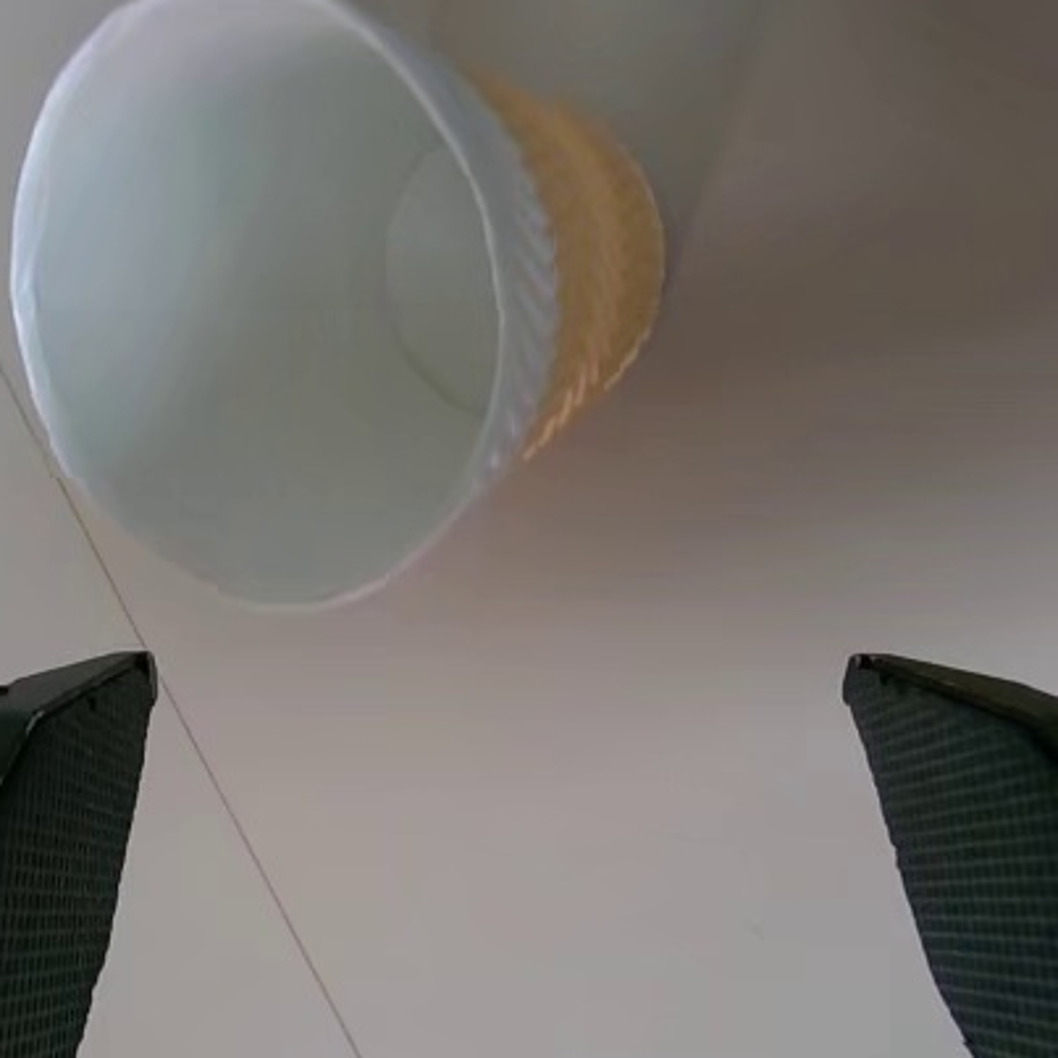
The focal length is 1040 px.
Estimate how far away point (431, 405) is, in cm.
18.5
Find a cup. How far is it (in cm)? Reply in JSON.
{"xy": [329, 274], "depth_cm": 17.5}
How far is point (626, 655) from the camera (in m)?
0.202
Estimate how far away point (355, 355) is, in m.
0.180
